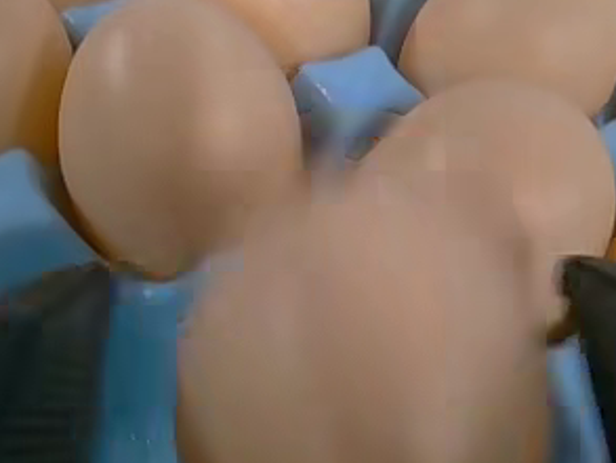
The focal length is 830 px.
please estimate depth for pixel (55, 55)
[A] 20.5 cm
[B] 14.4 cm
B
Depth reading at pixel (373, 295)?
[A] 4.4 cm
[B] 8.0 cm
B
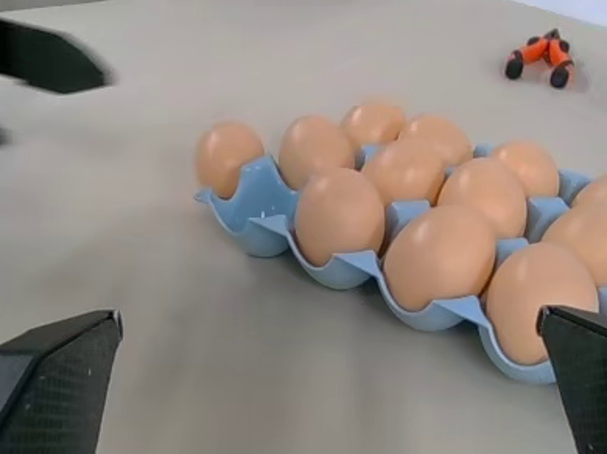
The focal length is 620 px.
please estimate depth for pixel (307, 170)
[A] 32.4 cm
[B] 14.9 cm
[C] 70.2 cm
A
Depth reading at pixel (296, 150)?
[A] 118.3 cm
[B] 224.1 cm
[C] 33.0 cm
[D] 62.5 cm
C
